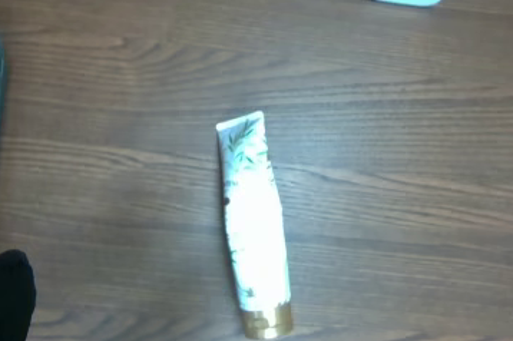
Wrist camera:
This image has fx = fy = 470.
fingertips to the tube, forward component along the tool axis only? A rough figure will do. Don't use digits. twenty-eight centimetres
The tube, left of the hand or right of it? left
